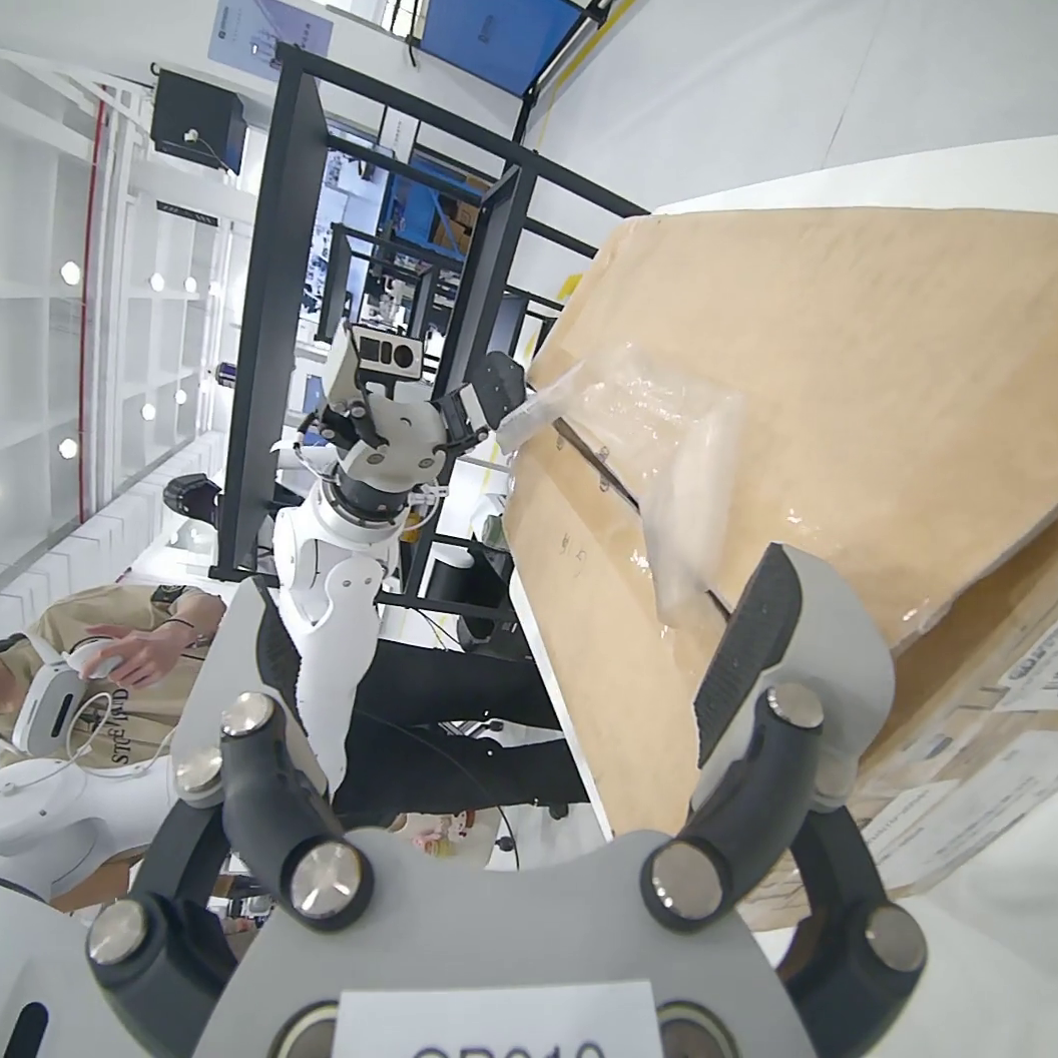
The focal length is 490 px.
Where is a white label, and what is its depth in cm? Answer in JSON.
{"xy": [568, 1019], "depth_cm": 5.3}
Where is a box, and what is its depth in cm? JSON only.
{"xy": [965, 420], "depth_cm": 10.6}
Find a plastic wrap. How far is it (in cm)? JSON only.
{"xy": [661, 428], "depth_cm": 19.9}
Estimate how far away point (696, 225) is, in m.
0.23
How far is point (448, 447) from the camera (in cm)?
35.4
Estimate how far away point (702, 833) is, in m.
0.07
